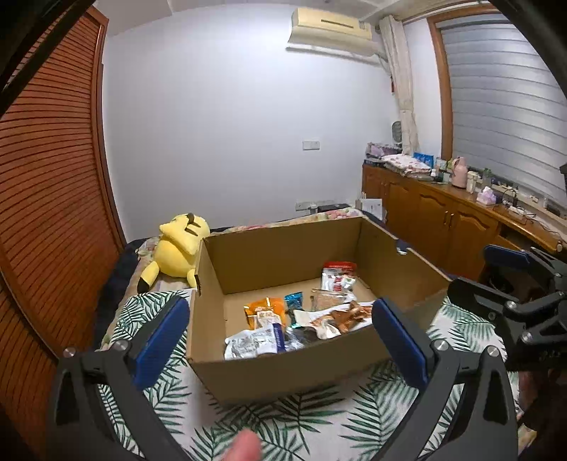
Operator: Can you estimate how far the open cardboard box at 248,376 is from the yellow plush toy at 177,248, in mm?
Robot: 763 mm
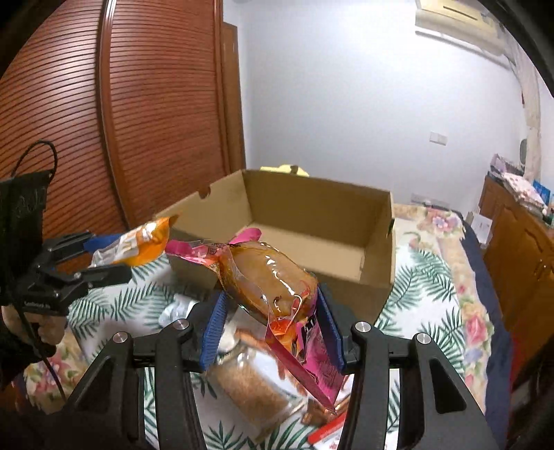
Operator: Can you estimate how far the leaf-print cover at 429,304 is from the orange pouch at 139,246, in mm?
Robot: 386 mm
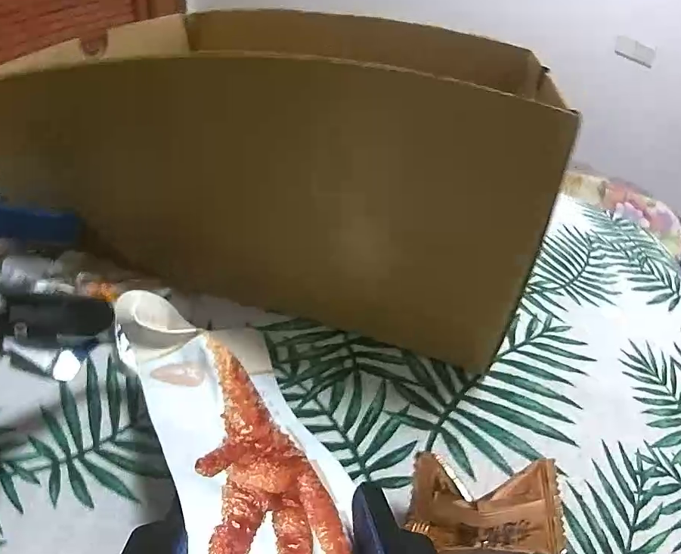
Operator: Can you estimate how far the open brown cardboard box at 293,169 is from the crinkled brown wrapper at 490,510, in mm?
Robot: 137 mm
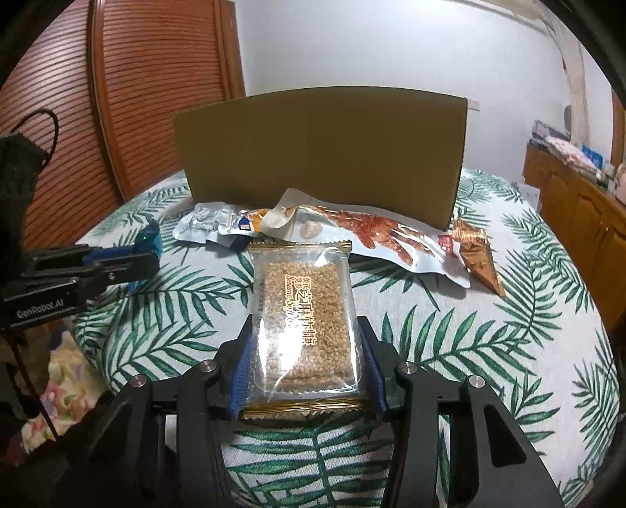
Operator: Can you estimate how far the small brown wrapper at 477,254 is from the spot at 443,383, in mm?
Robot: 106 mm
